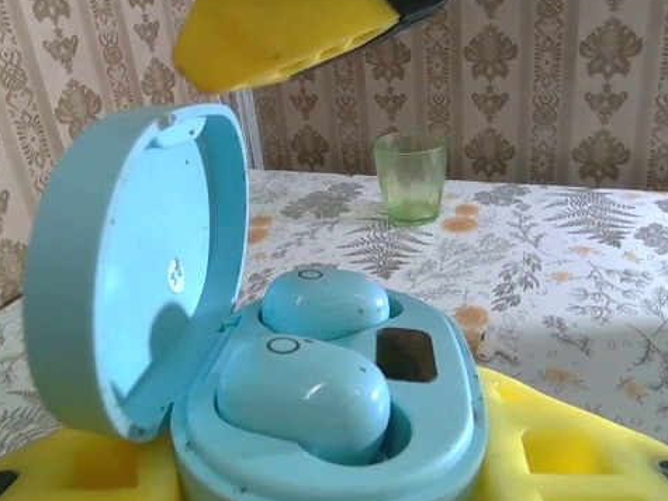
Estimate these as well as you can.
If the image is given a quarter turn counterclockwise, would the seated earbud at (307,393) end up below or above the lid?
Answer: Above
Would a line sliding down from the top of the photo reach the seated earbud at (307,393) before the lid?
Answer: No
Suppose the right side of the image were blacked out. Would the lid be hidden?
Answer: No
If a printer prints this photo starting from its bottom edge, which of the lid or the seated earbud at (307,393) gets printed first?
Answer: The seated earbud
